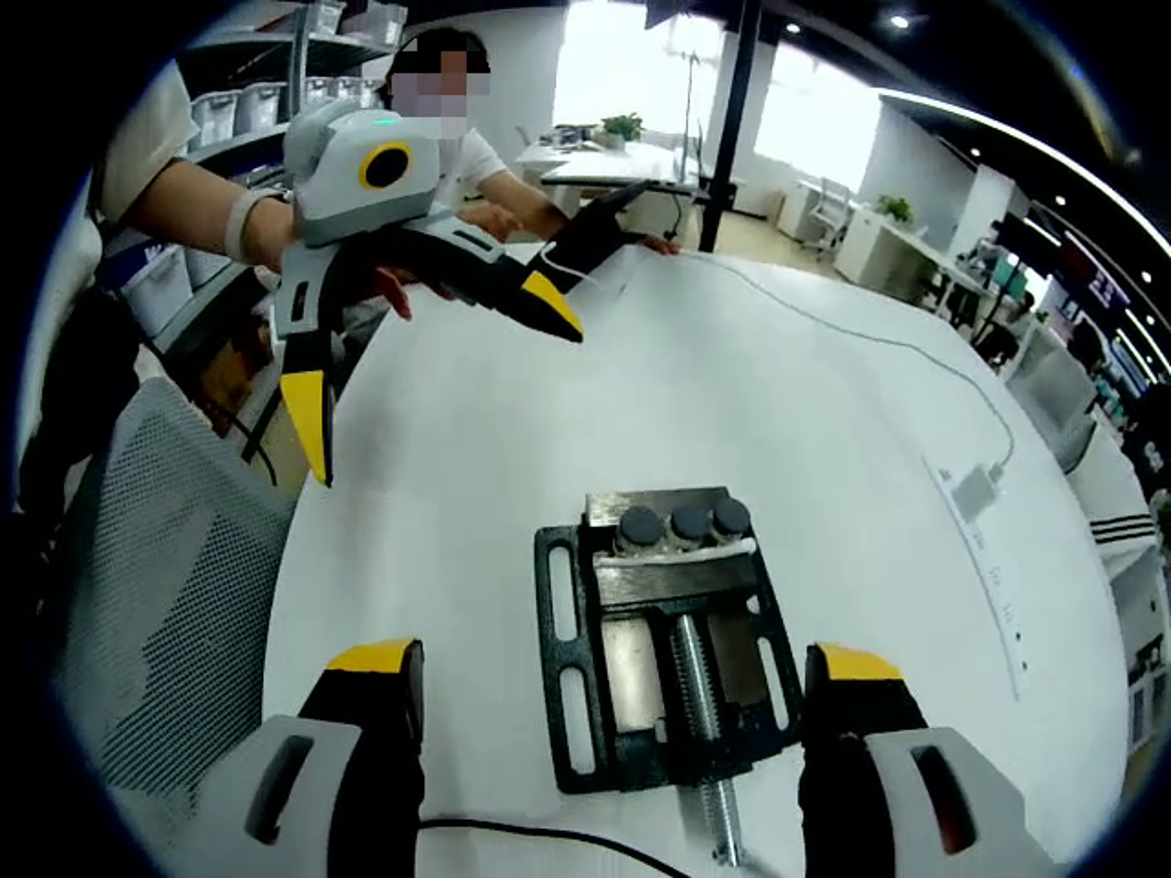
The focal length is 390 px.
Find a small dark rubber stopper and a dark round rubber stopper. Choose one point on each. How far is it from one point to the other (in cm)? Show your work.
Small dark rubber stopper: pixel (688, 520), depth ≈ 16.9 cm
Dark round rubber stopper: pixel (641, 525), depth ≈ 16.9 cm
Offset in the image plane ≈ 2.2 cm
Depth offset = 16.9 - 16.9 = 0.0 cm
Straight-line distance = √(offset in the image plane² + depth offset²) = √(2.2² + 0.0²) = 2.2 cm
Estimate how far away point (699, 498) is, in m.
0.203
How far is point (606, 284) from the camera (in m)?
0.451
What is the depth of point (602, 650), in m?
0.165
